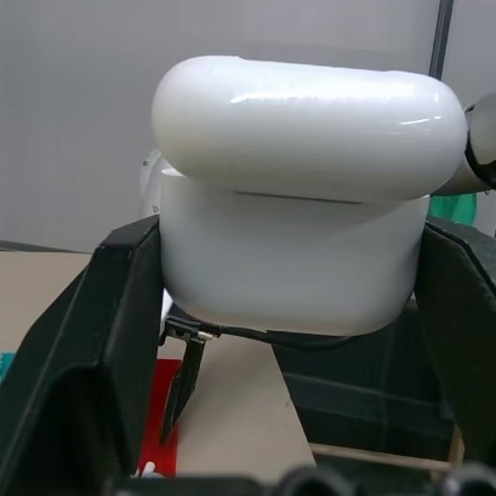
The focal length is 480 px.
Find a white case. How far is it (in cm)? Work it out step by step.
Position in the image: (292, 205)
Endpoints: (160, 186), (427, 209)
Size in pixels = √((427 − 160)² + (209 − 186)²) = 268 px
Actual size ≈ 5.0 cm
Depth = focal length × actual size ÷ size in pixels = 480 × 5.0 ÷ 268 = 9.0 cm
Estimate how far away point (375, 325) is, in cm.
9.4
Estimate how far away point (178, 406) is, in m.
0.34
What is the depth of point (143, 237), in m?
0.09
